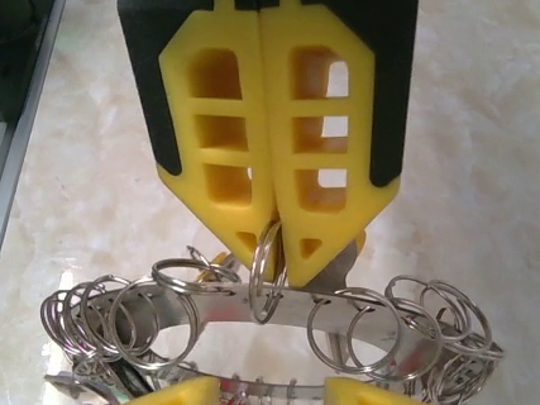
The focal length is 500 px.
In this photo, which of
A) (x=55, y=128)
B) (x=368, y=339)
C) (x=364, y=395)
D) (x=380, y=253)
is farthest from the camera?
(x=55, y=128)

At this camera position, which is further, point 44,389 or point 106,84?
point 106,84

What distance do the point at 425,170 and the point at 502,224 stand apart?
0.066m

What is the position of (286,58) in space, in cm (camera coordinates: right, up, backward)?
(0.3, 2.5, -8.7)

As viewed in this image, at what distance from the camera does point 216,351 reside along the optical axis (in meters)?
0.288

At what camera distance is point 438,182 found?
365 millimetres

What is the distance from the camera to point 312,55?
9.1cm

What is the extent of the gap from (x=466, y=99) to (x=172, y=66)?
372 mm

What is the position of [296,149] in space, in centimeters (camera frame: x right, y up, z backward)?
(0.5, 1.0, -9.7)

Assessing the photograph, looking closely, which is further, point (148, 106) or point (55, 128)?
point (55, 128)

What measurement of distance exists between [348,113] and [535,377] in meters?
0.273

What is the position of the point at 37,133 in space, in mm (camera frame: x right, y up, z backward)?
(-173, 51, -370)

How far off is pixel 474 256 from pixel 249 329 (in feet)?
0.522

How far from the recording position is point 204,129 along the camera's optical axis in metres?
0.102

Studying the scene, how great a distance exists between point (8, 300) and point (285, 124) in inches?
10.65

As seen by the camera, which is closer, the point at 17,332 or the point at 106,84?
the point at 17,332

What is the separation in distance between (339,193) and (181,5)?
0.048 metres

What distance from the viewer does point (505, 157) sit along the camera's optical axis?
38.1 centimetres

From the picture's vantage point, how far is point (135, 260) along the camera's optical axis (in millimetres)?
318

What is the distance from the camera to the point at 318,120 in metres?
0.101

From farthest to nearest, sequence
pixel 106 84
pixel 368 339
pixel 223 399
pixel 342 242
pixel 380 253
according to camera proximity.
pixel 106 84, pixel 380 253, pixel 223 399, pixel 368 339, pixel 342 242

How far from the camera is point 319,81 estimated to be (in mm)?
96

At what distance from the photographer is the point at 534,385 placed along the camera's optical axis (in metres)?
0.287
